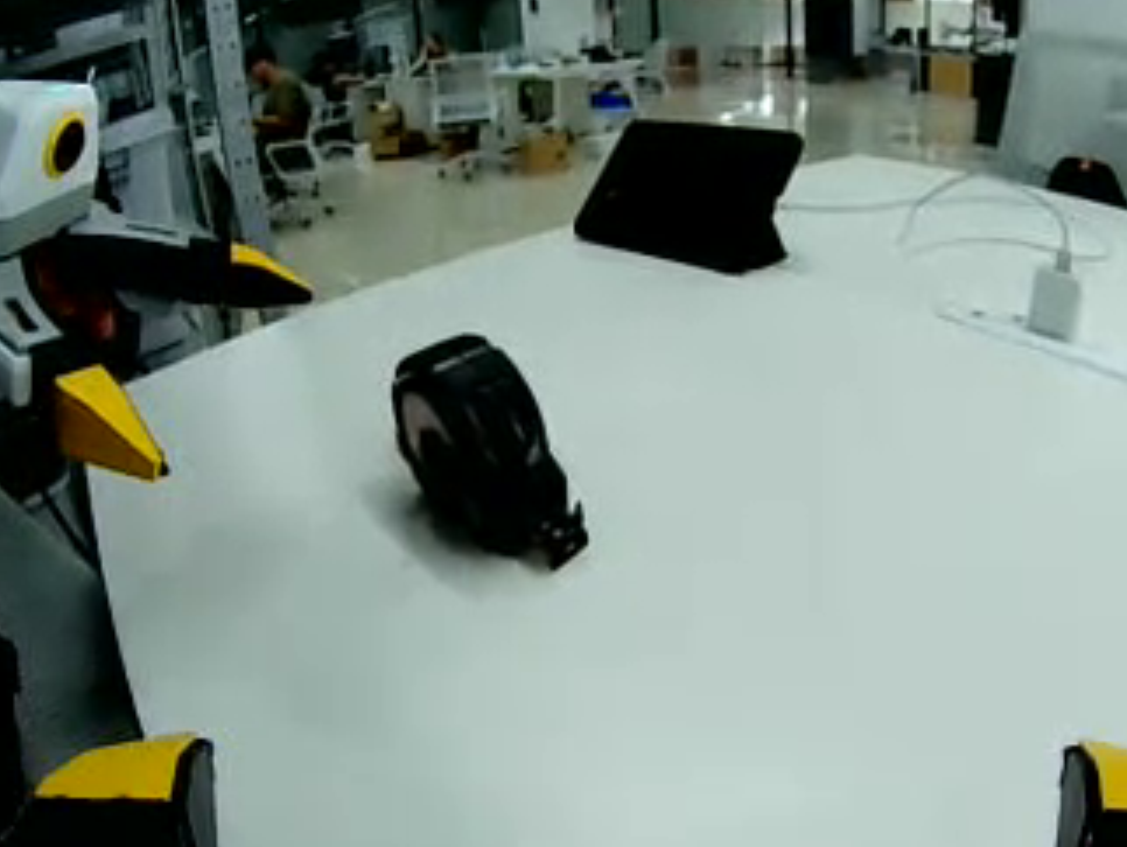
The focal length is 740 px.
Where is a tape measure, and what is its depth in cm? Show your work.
Position in the image: (470, 425)
Endpoints: (435, 347), (521, 554)
Span in pixels = sqrt((521 - 435)^2 + (554 - 347)^2) = 224 px
Physical span: about 10.1 cm
Depth = focal length * physical span / span in pixels = 740 * 10.1 / 224 = 33.4 cm
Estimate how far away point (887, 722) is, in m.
0.23
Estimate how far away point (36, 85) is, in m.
0.20
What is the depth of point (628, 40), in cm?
478.4
